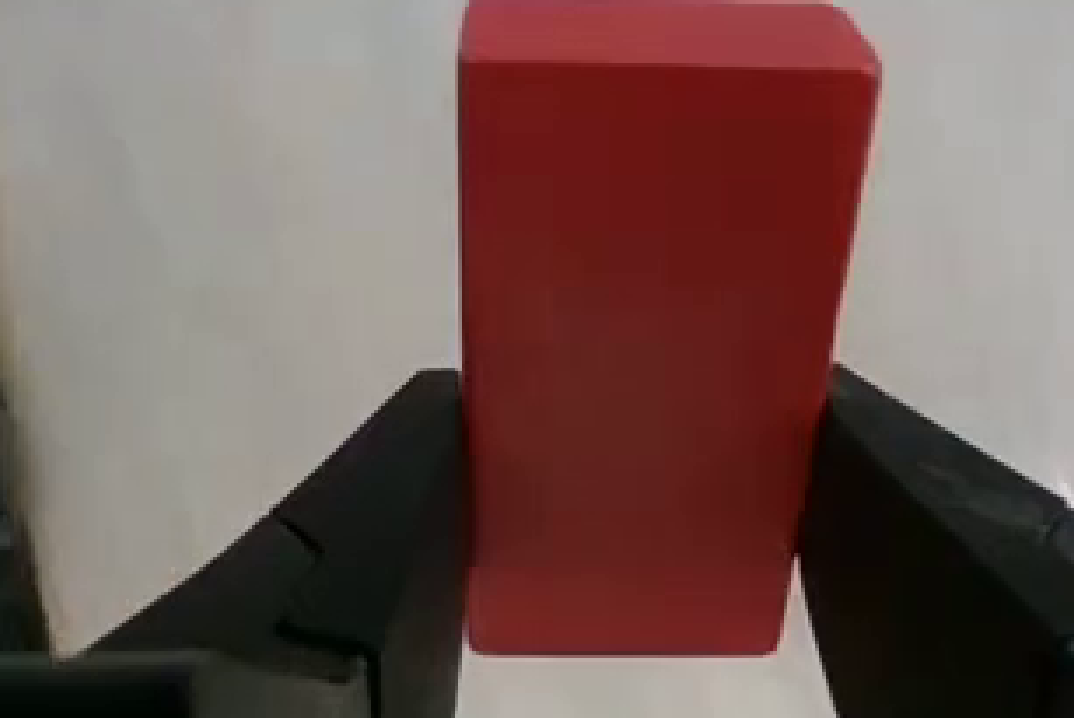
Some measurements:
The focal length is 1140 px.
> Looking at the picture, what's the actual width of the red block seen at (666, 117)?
The true width of the red block seen at (666, 117) is 2.9 cm.
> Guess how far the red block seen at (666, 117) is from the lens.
The distance from the camera to the red block seen at (666, 117) is 8.1 cm.
